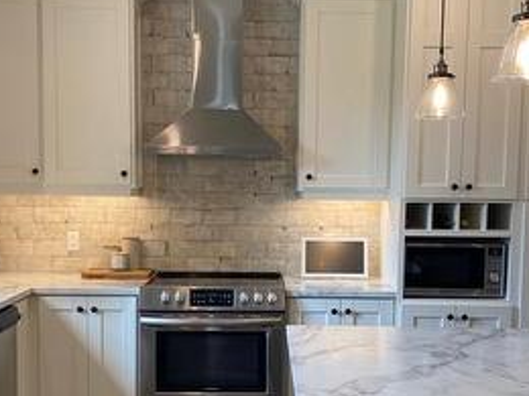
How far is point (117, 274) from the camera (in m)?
3.982
